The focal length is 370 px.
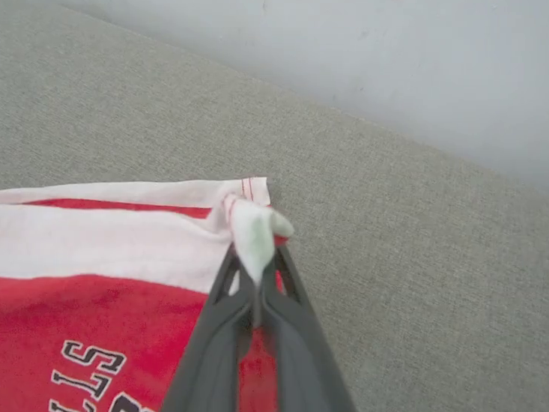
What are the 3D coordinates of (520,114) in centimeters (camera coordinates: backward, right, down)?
(-34.2, 22.5, -8.4)

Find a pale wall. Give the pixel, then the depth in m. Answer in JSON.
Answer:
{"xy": [455, 21], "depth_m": 0.300}

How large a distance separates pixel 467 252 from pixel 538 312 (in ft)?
0.170

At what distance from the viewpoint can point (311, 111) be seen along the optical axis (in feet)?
0.995

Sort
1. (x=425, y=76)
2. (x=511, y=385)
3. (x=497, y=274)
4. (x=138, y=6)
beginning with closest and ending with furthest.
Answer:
(x=511, y=385)
(x=497, y=274)
(x=425, y=76)
(x=138, y=6)

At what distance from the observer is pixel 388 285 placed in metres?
0.226

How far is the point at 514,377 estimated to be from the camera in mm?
207

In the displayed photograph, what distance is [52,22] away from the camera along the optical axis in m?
0.343

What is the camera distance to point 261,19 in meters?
0.384

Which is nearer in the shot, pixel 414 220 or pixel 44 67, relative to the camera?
pixel 414 220

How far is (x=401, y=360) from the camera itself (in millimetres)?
205

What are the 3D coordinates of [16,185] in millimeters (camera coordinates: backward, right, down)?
(-236, -172, -14)

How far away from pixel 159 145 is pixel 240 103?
0.078 metres

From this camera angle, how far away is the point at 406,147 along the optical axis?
29.2cm

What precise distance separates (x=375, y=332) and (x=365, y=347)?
0.011 metres

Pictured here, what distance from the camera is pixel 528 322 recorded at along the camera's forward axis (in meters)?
0.224

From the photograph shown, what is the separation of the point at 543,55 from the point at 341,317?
0.264m

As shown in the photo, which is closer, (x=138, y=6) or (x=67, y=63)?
(x=67, y=63)
